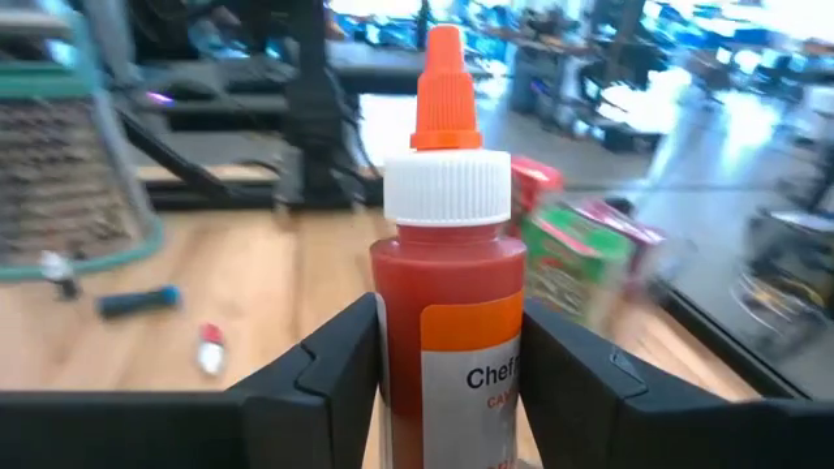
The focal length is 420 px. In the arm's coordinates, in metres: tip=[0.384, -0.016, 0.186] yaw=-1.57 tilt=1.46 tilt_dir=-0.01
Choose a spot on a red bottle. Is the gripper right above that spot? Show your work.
Red bottle: pixel (448, 282)
Spot straight below the gripper: (454, 310)
Error right in the picture ≈ -0.005 m
Error up in the picture ≈ -0.019 m, ignoring height (the point only appears above the landing spot because of the viewpoint)
Picture right, in the arm's axes = (cos(yaw), sin(yaw)) = (cos(-1.57), sin(-1.57)) = (0.001, -1.000)
Picture up, in the arm's axes = (-sin(yaw), cos(yaw)) = (1.000, 0.001)
Move = error right · picture right + error up · picture up = -0.005 · (0.001, -1.000) + (-0.019) · (1.000, 0.001) = (-0.019, 0.005) m
Goal = tip + move = (0.384, -0.016) + (-0.019, 0.005) = (0.365, -0.011) m
Distance to move = √((-0.019)² + 0.005²) = 0.01965 m
Lined up (within 0.02 m)? 0.01965 < 0.02, so yes
